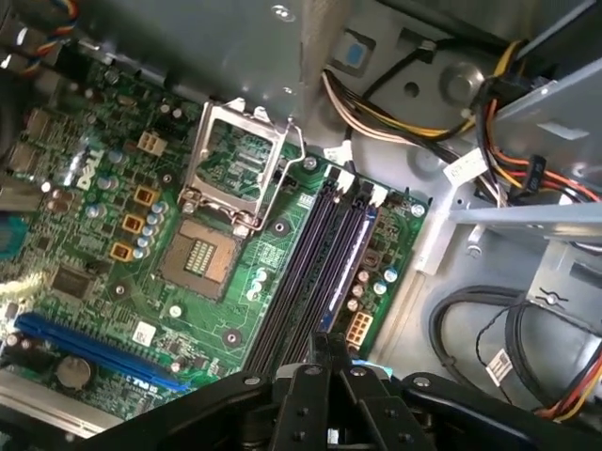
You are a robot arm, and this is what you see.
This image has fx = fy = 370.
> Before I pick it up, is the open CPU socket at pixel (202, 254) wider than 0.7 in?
yes
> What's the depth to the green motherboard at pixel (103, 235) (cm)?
22.7 cm
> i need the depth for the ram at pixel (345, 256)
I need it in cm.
22.3 cm
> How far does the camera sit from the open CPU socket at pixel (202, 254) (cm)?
22.7 cm
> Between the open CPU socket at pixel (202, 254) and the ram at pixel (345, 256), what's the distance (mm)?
87 mm
